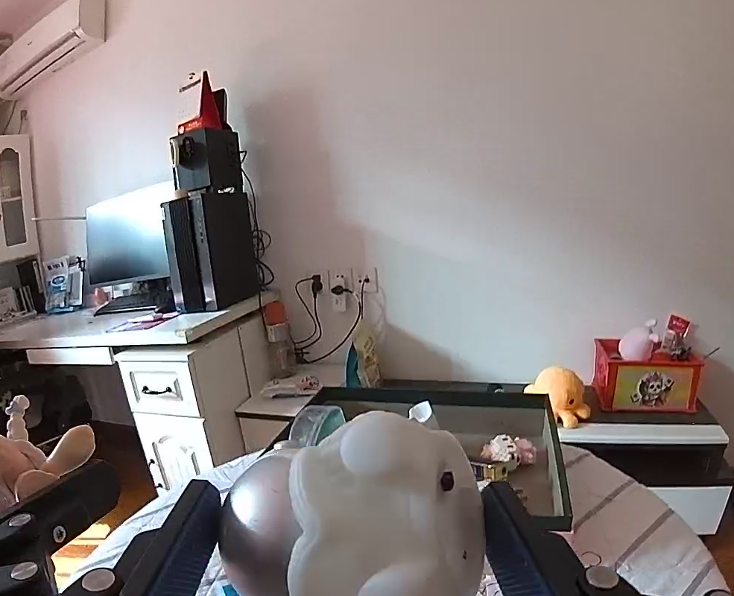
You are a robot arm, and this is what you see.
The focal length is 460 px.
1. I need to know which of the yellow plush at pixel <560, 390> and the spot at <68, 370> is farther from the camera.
the spot at <68, 370>
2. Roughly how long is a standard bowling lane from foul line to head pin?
It's about 18.3 m, or 60 feet.
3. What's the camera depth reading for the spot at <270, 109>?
4.9ft
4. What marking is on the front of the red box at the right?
a cartoon skull design
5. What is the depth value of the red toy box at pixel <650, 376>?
3.6ft
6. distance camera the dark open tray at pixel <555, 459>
1.2ft
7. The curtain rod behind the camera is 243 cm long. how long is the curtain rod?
243 cm
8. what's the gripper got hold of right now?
a rounded white and silver object
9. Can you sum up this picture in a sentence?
A gripper holds a white and silver rounded object in a room with a computer desk, an open tray of small items and some toys along the wall.
